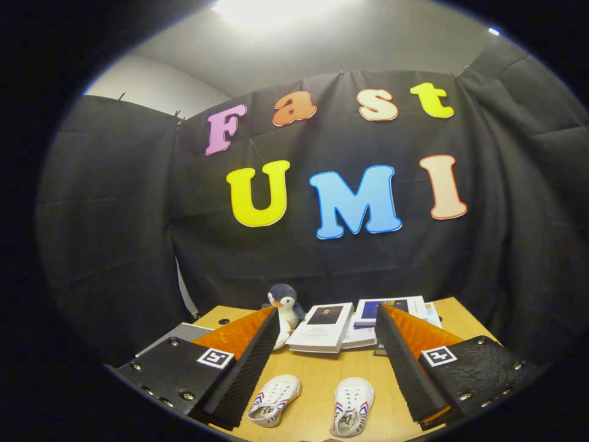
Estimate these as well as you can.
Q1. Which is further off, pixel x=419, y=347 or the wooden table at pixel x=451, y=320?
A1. the wooden table at pixel x=451, y=320

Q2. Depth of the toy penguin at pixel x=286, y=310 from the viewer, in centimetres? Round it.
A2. 62 cm

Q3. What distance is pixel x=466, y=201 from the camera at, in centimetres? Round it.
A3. 59 cm

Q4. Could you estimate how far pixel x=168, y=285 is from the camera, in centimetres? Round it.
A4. 102 cm

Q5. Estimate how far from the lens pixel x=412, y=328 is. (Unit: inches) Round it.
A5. 3 in

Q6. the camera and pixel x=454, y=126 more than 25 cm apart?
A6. yep

